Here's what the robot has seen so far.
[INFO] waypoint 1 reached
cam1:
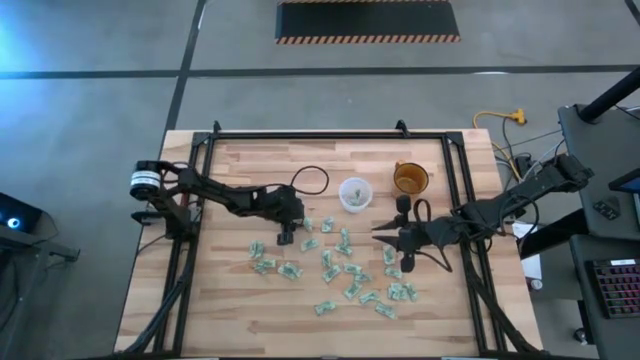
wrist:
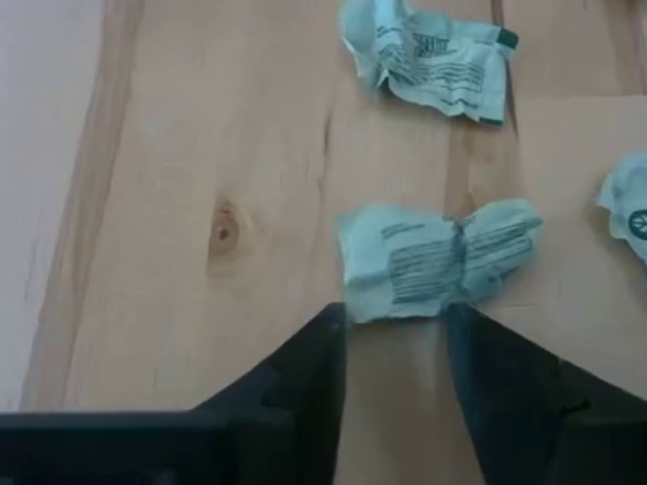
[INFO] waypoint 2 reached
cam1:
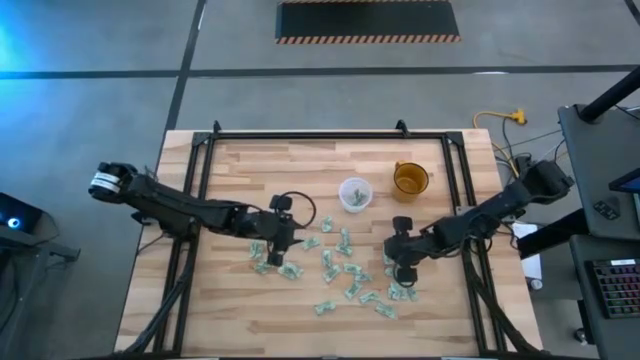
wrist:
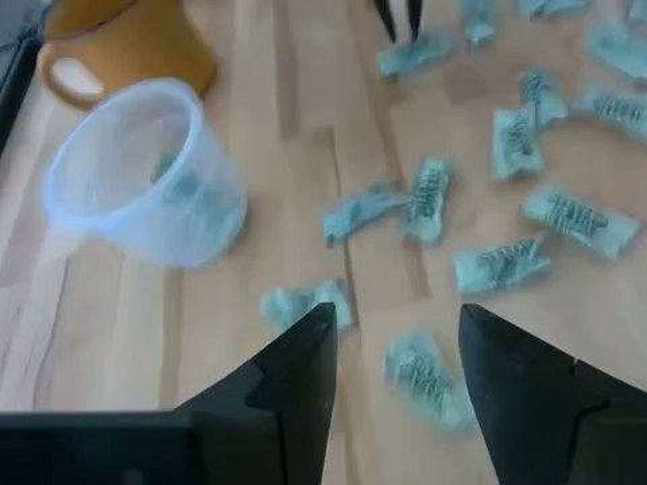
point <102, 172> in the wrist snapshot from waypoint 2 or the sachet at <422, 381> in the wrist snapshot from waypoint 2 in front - the sachet at <422, 381> in the wrist snapshot from waypoint 2
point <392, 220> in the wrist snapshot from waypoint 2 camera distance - 271 mm
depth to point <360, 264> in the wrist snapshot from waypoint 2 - 265 mm
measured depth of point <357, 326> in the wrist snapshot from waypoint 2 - 247 mm
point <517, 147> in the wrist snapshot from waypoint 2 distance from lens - 255 mm
